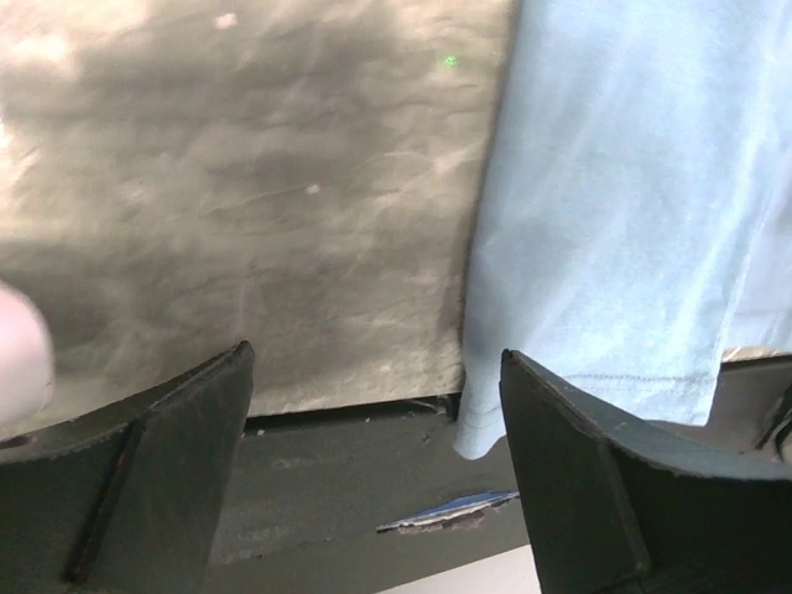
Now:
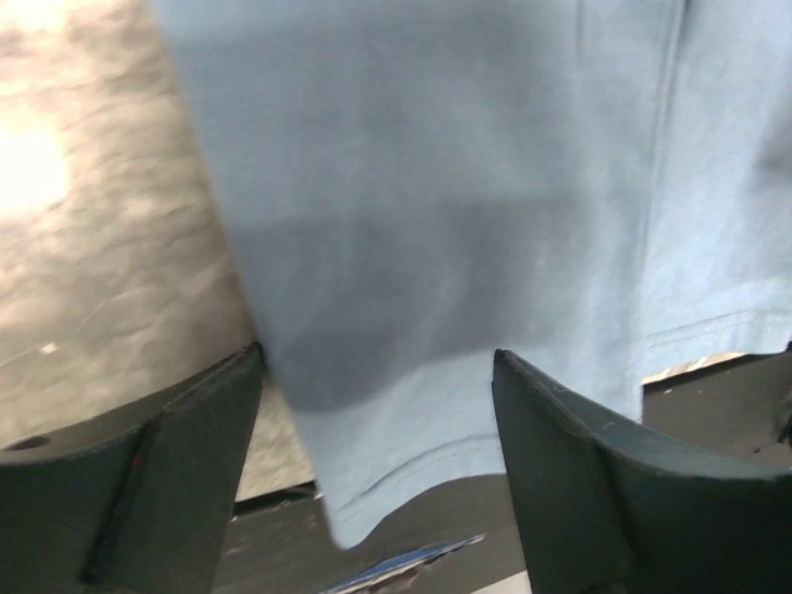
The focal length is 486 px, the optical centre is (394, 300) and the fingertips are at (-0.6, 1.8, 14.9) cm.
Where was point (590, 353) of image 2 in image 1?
[695, 310]
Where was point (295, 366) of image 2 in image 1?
[497, 259]
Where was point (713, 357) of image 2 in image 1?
[744, 350]
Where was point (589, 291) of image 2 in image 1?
[710, 252]
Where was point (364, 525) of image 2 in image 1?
[491, 439]
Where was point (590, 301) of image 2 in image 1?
[708, 262]
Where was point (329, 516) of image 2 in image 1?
[467, 423]
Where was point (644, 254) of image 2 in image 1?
[759, 228]
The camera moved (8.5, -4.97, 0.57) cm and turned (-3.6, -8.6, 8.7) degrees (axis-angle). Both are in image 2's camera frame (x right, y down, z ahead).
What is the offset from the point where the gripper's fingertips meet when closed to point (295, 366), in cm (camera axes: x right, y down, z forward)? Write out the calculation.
Match in image 1: (497, 259)
Lens distortion: small
Corrected for the turn = (497, 259) rotated by (3.6, 8.6, -8.7) degrees = (567, 204)
Parallax in x = 567 - 295 = 272 px
Pixels from centre = 567 - 394 = 173 px
Depth = (focal length × move right - pixels from centre × move ahead) / parallax = (486 × 8.5 - 173 × 0.57) / 272 = (4131 - 98.61) / 272 = 4032.39 / 272 = 14.8 cm
Right of the camera = (x - centre x) × depth / focal length = (295 - 394) × 14.8 / 486 = -3.0 cm
Down from the camera = (y - centre y) × depth / focal length = (366 - 300) × 14.8 / 486 = 2.0 cm
Offset = (right, down, depth) - fingertips = (-3.0, 2.0, 14.8) - (-0.6, 1.8, 14.9) = (-2.4, 0.2, -0.1) cm
Between the fingers? maybe
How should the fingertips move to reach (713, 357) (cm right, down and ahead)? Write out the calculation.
Match in image 1: (744, 350)
Lens distortion: small
Corrected for the turn = (744, 350) rotated by (3.6, 8.6, -8.7) degrees = (870, 257)
Parallax in x = 870 - 713 = 157 px
Pixels from centre = 870 - 394 = 476 px
Depth = (focal length × move right - pixels from centre × move ahead) / parallax = (486 × 8.5 - 476 × 0.57) / 157 = (4131 - 271.32) / 157 = 3859.68 / 157 = 24.6 cm
Right of the camera ≈ 16.4 cm
Down from the camera ≈ 2.9 cm
Offset = (right, down, depth) - fingertips = (16.4, 2.9, 24.6) - (-0.6, 1.8, 14.9) = (17.0, 1.1, 9.7) cm
Between the fingers? no
